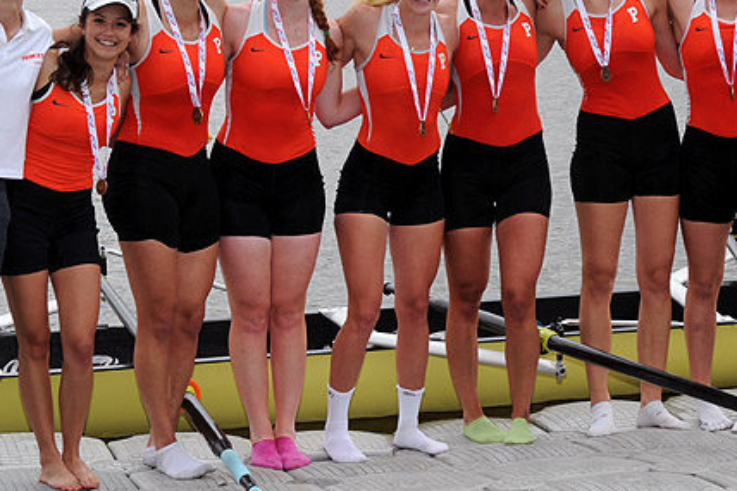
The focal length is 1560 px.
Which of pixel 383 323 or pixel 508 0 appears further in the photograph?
pixel 383 323

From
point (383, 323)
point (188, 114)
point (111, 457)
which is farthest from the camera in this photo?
point (383, 323)

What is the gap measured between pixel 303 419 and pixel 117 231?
6.01 ft

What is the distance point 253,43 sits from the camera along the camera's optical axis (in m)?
5.43

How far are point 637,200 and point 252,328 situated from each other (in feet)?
4.94

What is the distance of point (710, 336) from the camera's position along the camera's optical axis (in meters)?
6.14

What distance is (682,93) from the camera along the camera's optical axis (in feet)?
107

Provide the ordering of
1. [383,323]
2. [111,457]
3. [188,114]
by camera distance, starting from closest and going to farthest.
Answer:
[188,114] < [111,457] < [383,323]

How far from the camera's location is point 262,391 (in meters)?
5.72

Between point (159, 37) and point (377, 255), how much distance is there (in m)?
1.12

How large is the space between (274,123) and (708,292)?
73.2 inches

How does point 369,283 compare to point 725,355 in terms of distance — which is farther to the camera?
point 725,355

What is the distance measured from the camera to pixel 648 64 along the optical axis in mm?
5763

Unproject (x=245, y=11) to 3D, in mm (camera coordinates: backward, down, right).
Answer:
(-5452, -811, -423)

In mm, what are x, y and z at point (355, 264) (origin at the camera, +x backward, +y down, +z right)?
(-5658, 68, -44)

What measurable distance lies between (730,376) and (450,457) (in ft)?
6.35

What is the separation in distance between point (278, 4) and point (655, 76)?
1448 millimetres

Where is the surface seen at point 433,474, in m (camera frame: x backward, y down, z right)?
(-5.63, 0.82, 0.23)

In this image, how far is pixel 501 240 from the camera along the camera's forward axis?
5864 millimetres

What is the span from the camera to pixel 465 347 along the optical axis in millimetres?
6029

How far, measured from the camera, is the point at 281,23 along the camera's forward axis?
18.0 ft

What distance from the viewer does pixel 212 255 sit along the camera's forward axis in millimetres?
5471

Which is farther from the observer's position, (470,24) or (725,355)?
(725,355)
